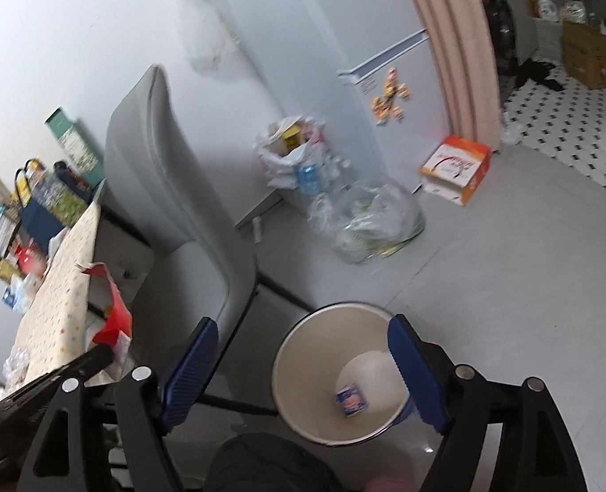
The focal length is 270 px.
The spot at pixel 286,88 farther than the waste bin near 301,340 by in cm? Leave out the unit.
45.9
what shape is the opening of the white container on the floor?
it's round.
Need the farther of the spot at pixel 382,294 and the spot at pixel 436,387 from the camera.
spot at pixel 382,294
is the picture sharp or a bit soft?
it's a bit soft, with fine details looking slightly smeared.
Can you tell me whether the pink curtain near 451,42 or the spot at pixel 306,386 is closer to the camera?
spot at pixel 306,386
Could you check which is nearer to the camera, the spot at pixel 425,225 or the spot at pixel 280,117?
spot at pixel 425,225
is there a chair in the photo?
yes, a grey one
